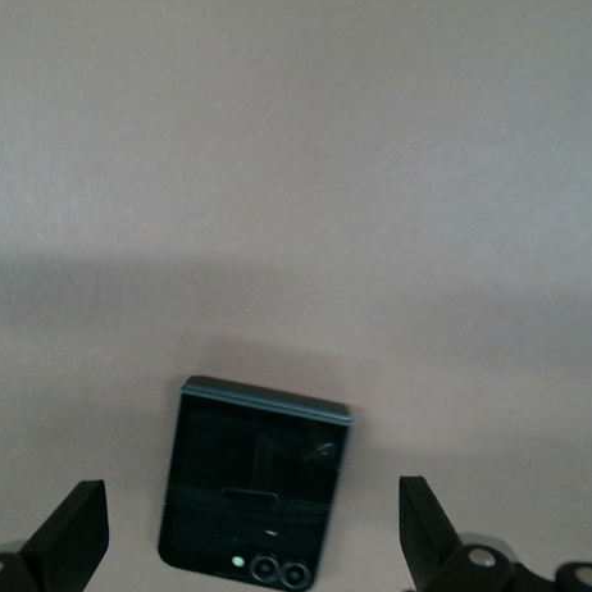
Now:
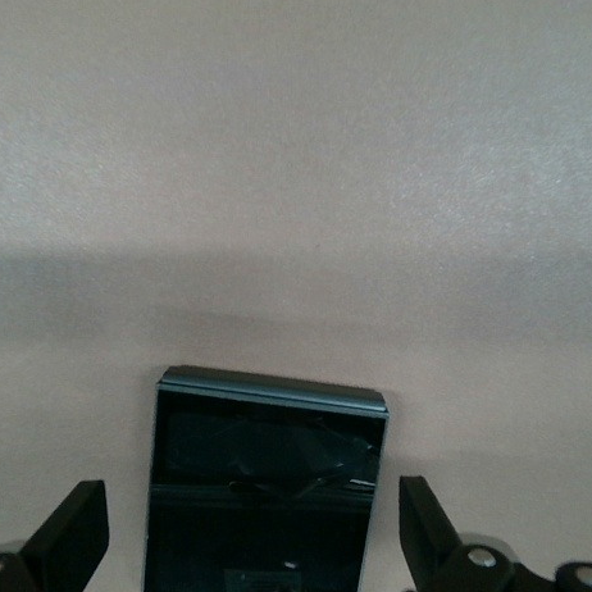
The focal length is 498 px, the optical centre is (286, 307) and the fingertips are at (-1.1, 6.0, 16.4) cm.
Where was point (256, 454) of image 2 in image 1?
[251, 447]
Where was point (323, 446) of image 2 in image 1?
[300, 444]
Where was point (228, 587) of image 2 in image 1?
[223, 547]
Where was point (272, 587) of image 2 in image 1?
[256, 549]
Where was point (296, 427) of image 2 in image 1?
[282, 428]
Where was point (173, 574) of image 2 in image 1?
[182, 534]
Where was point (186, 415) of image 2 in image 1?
[201, 414]
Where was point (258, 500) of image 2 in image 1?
[249, 482]
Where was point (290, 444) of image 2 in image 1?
[276, 440]
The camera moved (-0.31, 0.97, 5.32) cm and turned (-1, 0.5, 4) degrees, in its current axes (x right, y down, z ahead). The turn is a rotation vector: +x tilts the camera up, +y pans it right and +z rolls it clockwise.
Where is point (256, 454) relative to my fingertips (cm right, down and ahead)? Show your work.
Same point in image 1: (251, 447)
Lens distortion: small
Without the rotation = (251, 447) rotated by (1, -0.5, -4) degrees = (256, 440)
Shift in y = 440 - 454 = -14 px
Pixels from centre = 440 - 307 = 133 px
Depth = (focal length * move down - pixels from centre * move ahead) / shift = (498 * 0.97 - 133 * 5.32) / (-14) = (483.06 - 707.56) / (-14) = -224.5 / (-14) = 16.0 cm
Right of the camera = (x - centre x) * depth / focal length = (256 - 286) * 16.0 / 498 = -1.0 cm
Down from the camera = (y - centre y) * depth / focal length = (454 - 307) * 16.0 / 498 = 4.7 cm
Offset = (right, down, depth) - fingertips = (-1.0, 4.7, 16.0) - (-1.1, 6.0, 16.4) = (0.1, -1.3, -0.4) cm
If I closed now, would that point be between the fingertips? maybe
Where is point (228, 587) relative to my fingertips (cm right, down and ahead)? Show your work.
Same point in image 1: (223, 547)
Lens distortion: small
Without the rotation = (223, 547) rotated by (1, -0.5, -4) degrees = (236, 541)
Shift in y = 541 - 587 = -46 px
Pixels from centre = 541 - 307 = 234 px
Depth = (focal length * move down - pixels from centre * move ahead) / shift = (498 * 0.97 - 234 * 5.32) / (-46) = (483.06 - 1244.88) / (-46) = -761.82 / (-46) = 16.6 cm
Right of the camera = (x - centre x) * depth / focal length = (228 - 286) * 16.6 / 498 = -1.9 cm
Down from the camera = (y - centre y) * depth / focal length = (587 - 307) * 16.6 / 498 = 9.3 cm
Offset = (right, down, depth) - fingertips = (-1.9, 9.3, 16.6) - (-1.1, 6.0, 16.4) = (-0.8, 3.3, 0.2) cm
If I closed now, would that point be between the fingertips? no
